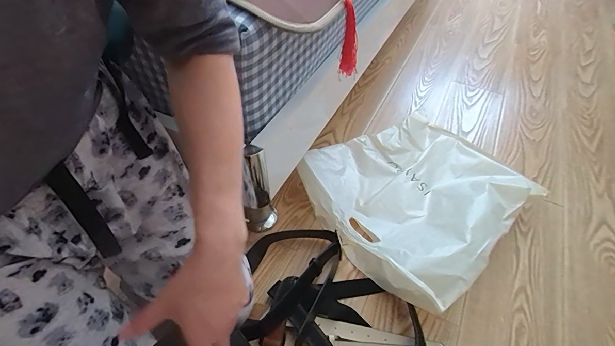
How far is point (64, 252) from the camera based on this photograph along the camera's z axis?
40.0 centimetres

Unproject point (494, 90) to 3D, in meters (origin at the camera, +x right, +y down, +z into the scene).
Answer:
(0.658, -0.291, 1.157)

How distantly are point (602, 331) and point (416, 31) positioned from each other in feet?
3.81

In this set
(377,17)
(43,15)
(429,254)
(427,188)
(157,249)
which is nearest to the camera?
(43,15)

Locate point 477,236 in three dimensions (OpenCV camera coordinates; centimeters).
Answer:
(32.3, 12.0, 62.5)

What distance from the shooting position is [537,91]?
1.12 m

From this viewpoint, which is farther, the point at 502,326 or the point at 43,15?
the point at 502,326

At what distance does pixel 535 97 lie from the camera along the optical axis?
44.45 inches

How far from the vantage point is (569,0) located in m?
1.80

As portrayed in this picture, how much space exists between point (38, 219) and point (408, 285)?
22.03 inches

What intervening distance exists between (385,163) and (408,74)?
0.52 metres

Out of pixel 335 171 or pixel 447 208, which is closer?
pixel 447 208

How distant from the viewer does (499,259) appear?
0.71m

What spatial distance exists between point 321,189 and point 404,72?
27.09 inches

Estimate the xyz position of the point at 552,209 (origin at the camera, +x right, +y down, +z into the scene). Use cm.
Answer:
(62.5, 9.4, 84.0)

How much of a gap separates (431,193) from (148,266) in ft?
2.02

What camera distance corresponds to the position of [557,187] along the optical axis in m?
0.87

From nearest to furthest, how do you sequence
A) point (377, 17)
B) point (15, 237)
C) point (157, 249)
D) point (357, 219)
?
1. point (15, 237)
2. point (157, 249)
3. point (357, 219)
4. point (377, 17)

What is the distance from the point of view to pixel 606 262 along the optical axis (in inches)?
28.67

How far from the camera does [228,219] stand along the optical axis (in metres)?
0.33

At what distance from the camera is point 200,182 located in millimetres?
335

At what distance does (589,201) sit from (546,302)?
1.242 feet

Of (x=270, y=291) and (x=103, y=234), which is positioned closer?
(x=103, y=234)
